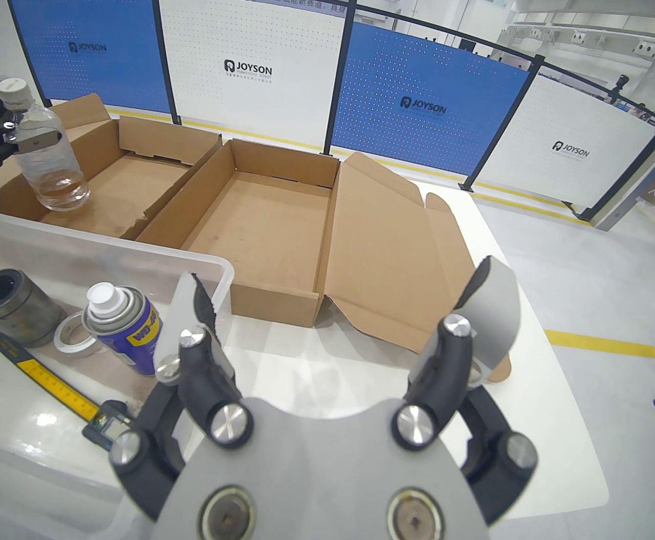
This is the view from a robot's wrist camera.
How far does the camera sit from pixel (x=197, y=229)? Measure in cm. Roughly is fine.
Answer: approx. 37 cm
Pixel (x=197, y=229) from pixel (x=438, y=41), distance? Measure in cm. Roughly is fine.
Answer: approx. 250 cm
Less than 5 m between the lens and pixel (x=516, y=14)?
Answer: yep
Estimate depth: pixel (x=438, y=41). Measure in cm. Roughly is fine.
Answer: approx. 184 cm
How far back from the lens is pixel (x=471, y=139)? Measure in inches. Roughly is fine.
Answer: approx. 85 in
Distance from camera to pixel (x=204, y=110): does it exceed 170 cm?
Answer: yep
